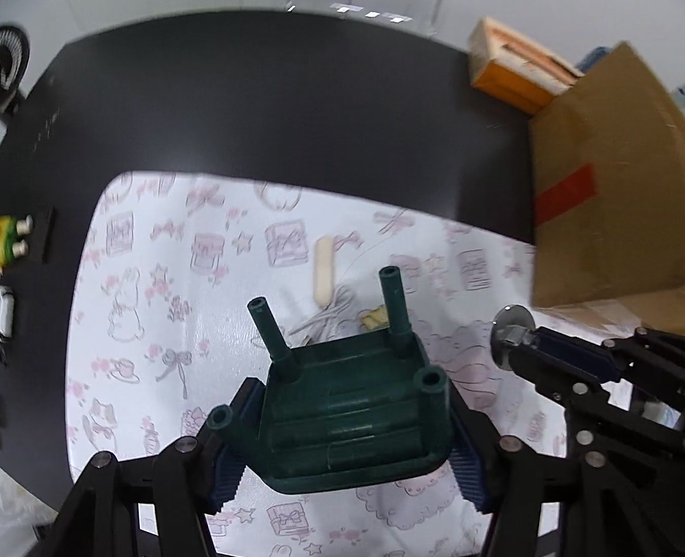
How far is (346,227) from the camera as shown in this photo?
0.293 metres

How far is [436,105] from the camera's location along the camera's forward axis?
339 millimetres

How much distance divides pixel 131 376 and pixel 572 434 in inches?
13.16

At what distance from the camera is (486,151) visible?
0.337 m

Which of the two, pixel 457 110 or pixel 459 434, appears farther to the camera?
pixel 457 110

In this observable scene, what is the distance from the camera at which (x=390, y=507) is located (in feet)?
0.822

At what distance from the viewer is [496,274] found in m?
0.309

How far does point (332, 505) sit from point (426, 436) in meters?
0.246

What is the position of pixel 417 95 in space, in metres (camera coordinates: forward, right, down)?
(0.339, 0.093, -0.235)

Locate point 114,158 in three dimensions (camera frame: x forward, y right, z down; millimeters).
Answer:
(274, -267, -146)

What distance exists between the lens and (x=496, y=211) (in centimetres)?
32.3

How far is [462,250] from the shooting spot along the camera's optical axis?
307mm

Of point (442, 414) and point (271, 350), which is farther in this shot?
point (271, 350)

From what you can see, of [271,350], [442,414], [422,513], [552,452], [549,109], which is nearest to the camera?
[442,414]

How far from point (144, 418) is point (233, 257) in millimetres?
183

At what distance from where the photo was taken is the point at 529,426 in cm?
28.5

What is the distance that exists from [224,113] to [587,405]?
39.5 cm

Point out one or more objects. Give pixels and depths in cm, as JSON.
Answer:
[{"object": "small dark green toy stool", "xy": [346, 422], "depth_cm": 9.2}, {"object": "patterned mat", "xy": [148, 372], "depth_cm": 24.3}]
